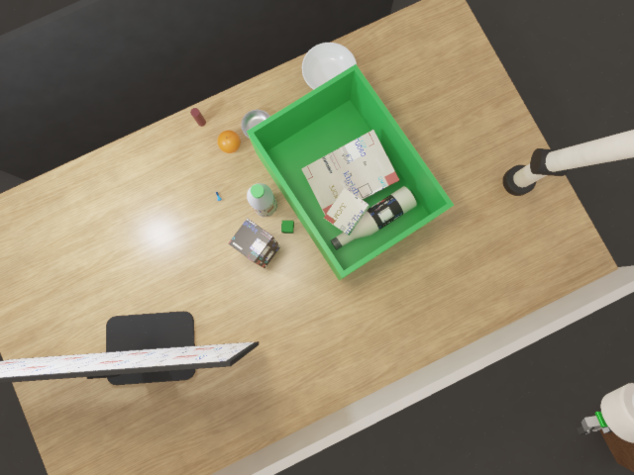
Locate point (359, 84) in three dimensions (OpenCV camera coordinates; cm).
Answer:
(10.1, -36.6, 113.8)

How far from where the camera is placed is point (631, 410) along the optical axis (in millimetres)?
717

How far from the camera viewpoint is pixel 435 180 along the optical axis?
1075 millimetres

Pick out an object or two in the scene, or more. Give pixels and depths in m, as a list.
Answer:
- bowl (325, 63): 1.288 m
- book (351, 171): 1.172 m
- bottle (378, 217): 1.173 m

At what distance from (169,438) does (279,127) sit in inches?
31.85

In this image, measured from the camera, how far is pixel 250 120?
49.88 inches

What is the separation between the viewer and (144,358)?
2.870 ft

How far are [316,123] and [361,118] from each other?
119 mm

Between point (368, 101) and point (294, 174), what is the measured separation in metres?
0.264

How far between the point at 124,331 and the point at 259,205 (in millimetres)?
473

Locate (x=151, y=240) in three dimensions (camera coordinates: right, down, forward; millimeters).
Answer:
(-429, 9, 1232)

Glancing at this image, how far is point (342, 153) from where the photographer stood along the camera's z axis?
1.174m

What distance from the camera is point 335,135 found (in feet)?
4.144

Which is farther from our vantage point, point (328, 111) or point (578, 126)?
point (578, 126)

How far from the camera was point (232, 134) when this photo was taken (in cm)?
121.5

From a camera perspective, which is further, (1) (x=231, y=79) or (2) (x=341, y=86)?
(1) (x=231, y=79)

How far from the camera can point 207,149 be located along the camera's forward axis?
1262 millimetres

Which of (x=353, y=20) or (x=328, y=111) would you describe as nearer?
(x=328, y=111)
